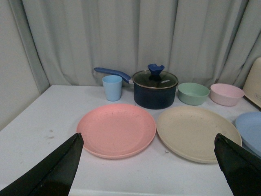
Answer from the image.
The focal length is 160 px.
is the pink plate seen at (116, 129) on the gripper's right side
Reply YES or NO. NO
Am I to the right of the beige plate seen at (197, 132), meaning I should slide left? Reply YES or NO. NO
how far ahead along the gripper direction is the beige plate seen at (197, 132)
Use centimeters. 28.6 cm from the fingertips.
